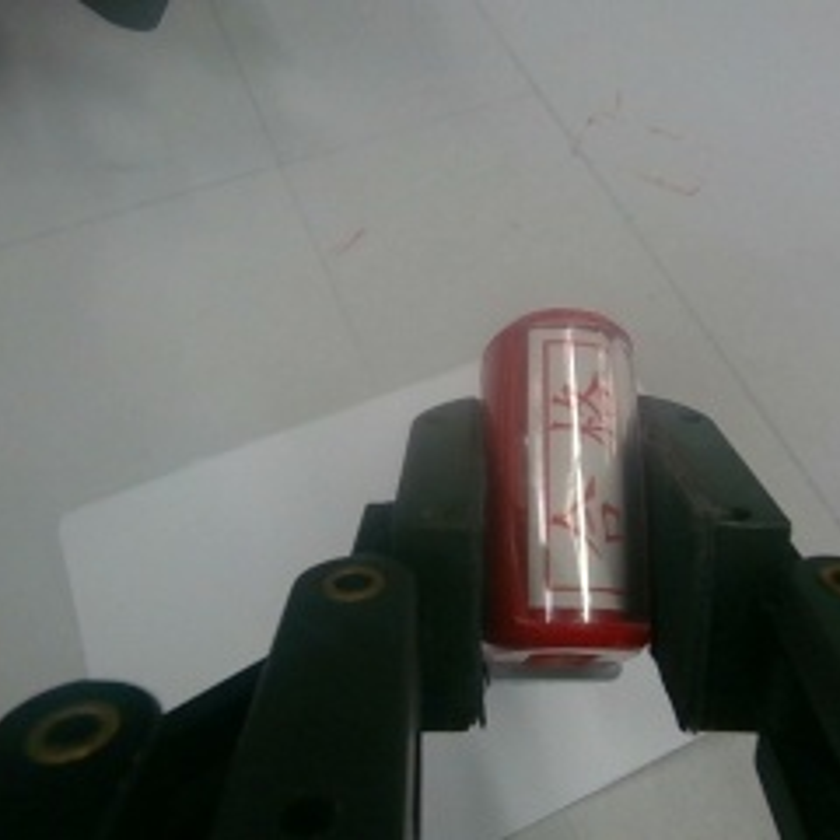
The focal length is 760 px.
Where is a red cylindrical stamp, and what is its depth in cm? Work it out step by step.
Position in the image: (565, 516)
Edge pixels: (562, 309), (567, 670)
Size in pixels = sqrt((567 - 562)^2 + (670 - 309)^2) = 361 px
Actual size ≈ 4.6 cm
Distance from the camera = focal length * actual size / size in pixels = 760 * 4.6 / 361 = 9.7 cm
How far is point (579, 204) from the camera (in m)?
0.238
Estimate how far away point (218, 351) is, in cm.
21.0
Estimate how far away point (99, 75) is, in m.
0.264
